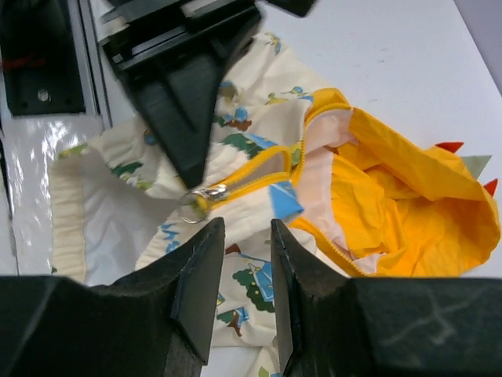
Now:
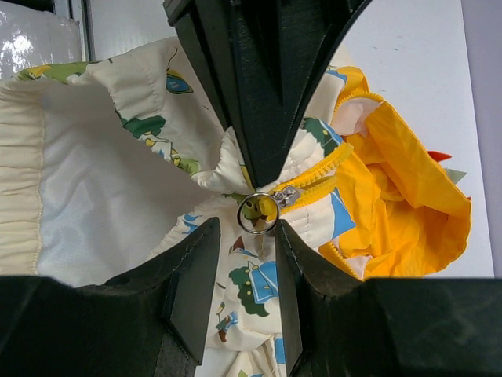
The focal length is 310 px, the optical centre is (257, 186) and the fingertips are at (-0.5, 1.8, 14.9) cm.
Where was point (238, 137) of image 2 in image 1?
[169, 158]
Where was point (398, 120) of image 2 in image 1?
[372, 120]
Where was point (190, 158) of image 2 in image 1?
[150, 181]
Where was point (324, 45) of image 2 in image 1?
[215, 83]
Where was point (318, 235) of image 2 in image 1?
[259, 218]
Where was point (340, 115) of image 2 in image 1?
[318, 130]
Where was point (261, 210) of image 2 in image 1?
[200, 206]
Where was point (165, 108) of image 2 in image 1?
[144, 156]
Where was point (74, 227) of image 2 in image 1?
[108, 255]
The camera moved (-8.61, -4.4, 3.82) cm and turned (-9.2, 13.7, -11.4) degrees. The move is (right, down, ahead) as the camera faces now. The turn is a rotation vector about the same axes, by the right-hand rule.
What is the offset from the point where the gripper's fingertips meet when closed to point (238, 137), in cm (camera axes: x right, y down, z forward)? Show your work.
In image 1: (169, 158)
Lens distortion: small
Without the rotation = (169, 158) rotated by (9.2, -13.7, 11.4) degrees = (91, 73)
Disparity in x = 91 - 238 = -147 px
Pixels from centre = 91 - 257 = -166 px
Depth = (focal length · move right - pixels from centre · move ahead) / disparity = (310 · (-8.61) - (-166) · 3.82) / (-147) = (-2669.1 - (-634.12)) / (-147) = -2034.98 / (-147) = 13.8 cm
Right of the camera = (x - centre x) · depth / focal length = (238 - 257) · 13.8 / 310 = -0.8 cm
Down from the camera = (y - centre y) · depth / focal length = (137 - 186) · 13.8 / 310 = -2.2 cm
Offset = (right, down, depth) - fingertips = (-0.8, -2.2, 13.8) - (-0.5, 1.8, 14.9) = (-0.3, -4.0, -1.1) cm
Between the fingers? no
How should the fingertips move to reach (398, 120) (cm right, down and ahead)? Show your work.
In image 1: (372, 120)
Lens distortion: small
Without the rotation = (372, 120) rotated by (9.2, -13.7, 11.4) degrees = (312, 89)
Disparity in x = 312 - 398 = -86 px
Pixels from centre = 312 - 257 = 55 px
Depth = (focal length · move right - pixels from centre · move ahead) / disparity = (310 · (-8.61) - 55 · 3.82) / (-86) = (-2669.1 - 210.1) / (-86) = -2879.2 / (-86) = 33.5 cm
Right of the camera ≈ 15.4 cm
Down from the camera ≈ -7.2 cm
Offset = (right, down, depth) - fingertips = (15.4, -7.2, 33.5) - (-0.5, 1.8, 14.9) = (15.9, -9.0, 18.6) cm
Between the fingers? no
